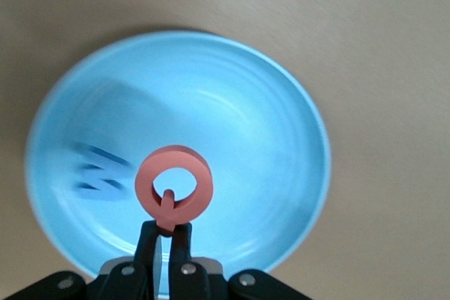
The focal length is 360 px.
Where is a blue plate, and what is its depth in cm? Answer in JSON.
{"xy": [198, 91], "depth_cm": 23.3}
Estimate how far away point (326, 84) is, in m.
0.240
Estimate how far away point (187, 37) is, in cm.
20.2
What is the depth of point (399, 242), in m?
0.288
